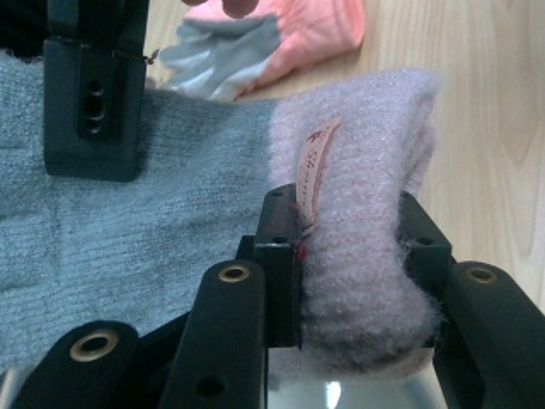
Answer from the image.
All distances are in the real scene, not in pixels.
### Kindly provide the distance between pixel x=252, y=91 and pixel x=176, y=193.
10.3 in

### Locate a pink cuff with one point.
x=367, y=256

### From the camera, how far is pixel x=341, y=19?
11.1 in

